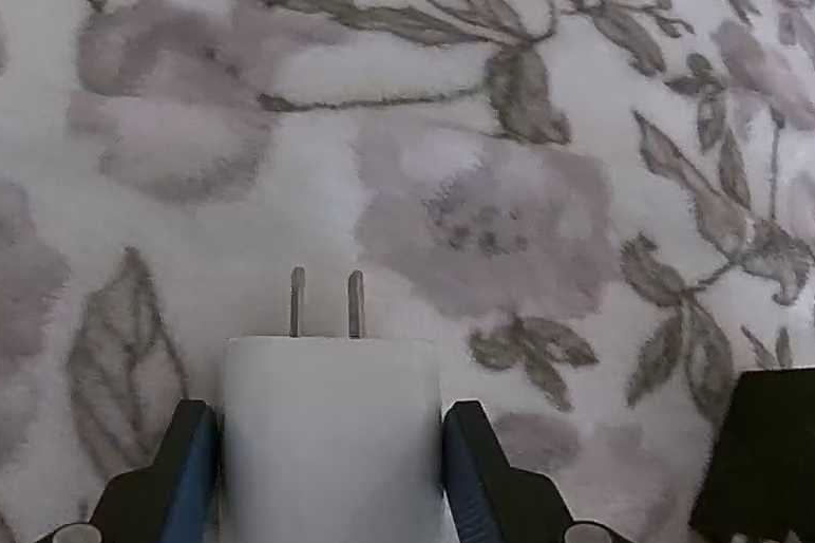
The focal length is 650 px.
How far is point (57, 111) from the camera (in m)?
0.135
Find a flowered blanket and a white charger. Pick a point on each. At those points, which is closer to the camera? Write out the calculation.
Flowered blanket: pixel (133, 77), depth ≈ 14.4 cm
White charger: pixel (332, 457), depth ≈ 11.1 cm
Compare the depths: 11.1 < 14.4
Answer: white charger
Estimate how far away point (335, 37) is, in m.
0.161
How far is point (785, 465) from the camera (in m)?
0.132
